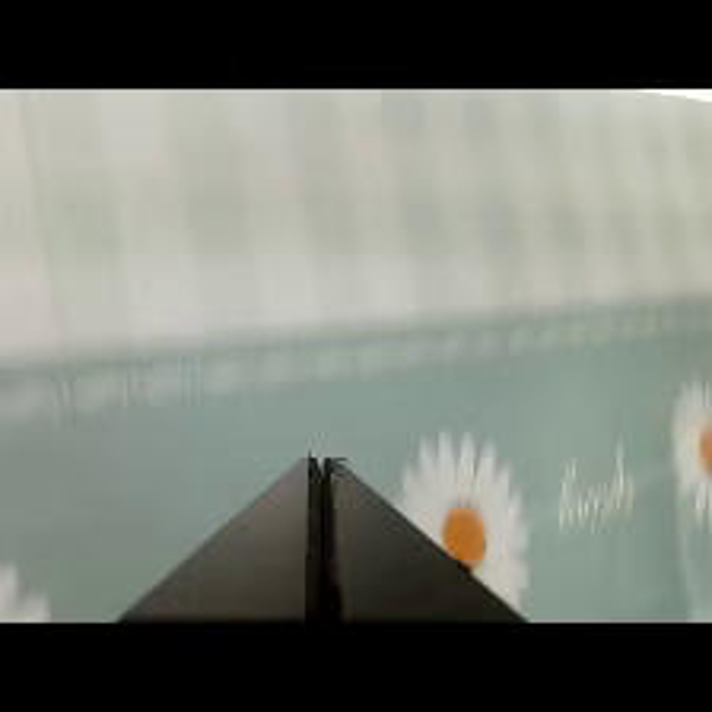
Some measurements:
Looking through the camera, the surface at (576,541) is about 55.3 centimetres away.
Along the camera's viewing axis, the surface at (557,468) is 55.6 centimetres out.
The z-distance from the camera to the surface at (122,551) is 36.3 centimetres.
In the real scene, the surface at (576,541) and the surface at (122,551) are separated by 33.8 centimetres, point to point.
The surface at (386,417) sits 47.1 centimetres from the camera.
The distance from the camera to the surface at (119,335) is 37.9 centimetres.
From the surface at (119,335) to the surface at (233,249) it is 8.5 centimetres.
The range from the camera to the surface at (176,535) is 37.9 centimetres.
